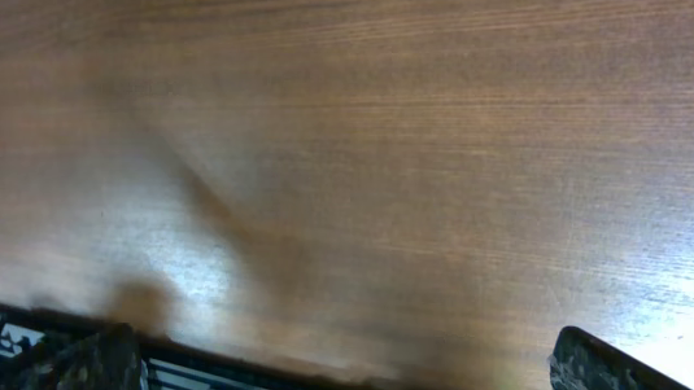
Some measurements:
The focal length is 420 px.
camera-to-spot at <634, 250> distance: 26cm
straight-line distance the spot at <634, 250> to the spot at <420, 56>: 18cm
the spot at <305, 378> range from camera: 39cm
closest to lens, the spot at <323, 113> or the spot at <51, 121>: the spot at <323, 113>
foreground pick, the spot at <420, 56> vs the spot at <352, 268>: the spot at <420, 56>
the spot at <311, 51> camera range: 31cm
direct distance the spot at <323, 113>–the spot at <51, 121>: 32cm
